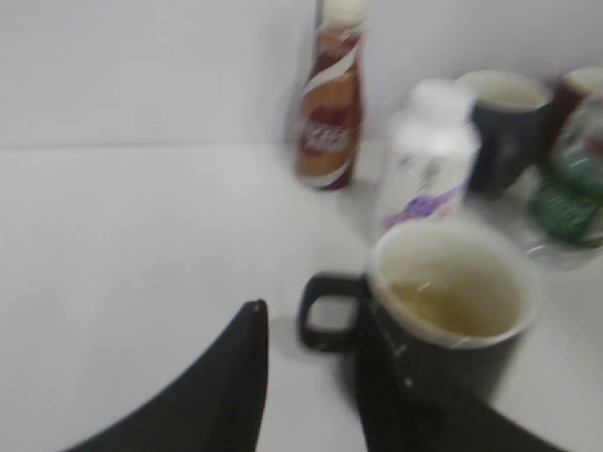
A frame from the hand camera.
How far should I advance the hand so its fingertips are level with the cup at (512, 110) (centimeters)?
27.9
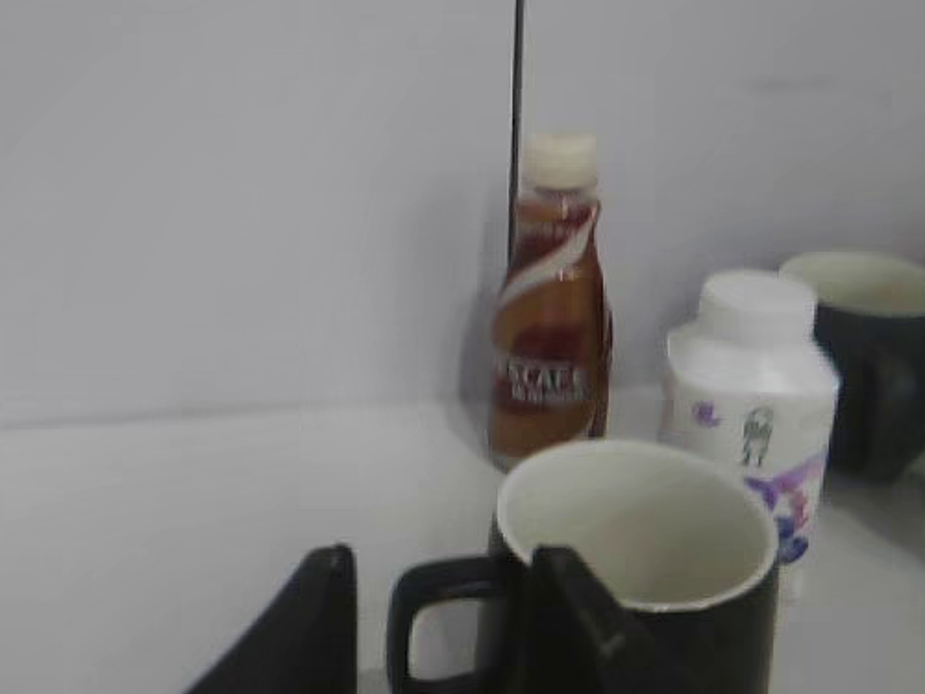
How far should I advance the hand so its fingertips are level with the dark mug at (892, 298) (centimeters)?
32.5
